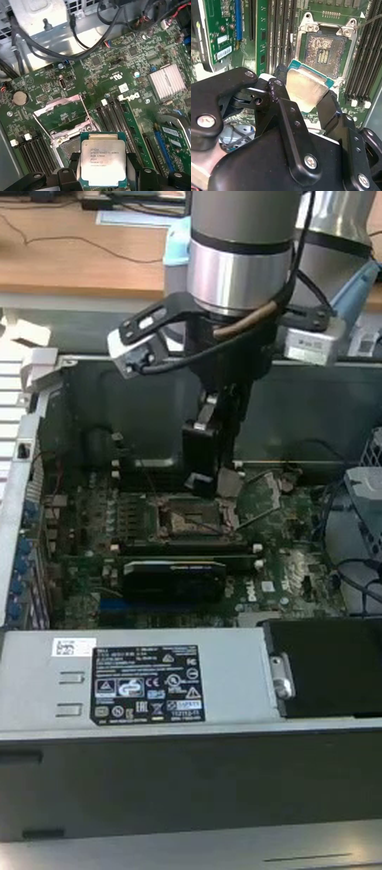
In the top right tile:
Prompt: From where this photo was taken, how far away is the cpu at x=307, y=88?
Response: Around 145 mm.

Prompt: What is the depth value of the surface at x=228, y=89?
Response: Around 84 mm.

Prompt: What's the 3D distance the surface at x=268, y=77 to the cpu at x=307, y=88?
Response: Around 40 mm.

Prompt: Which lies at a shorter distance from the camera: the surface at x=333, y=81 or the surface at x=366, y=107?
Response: The surface at x=333, y=81.

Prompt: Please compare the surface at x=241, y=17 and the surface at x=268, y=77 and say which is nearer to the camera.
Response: The surface at x=268, y=77.

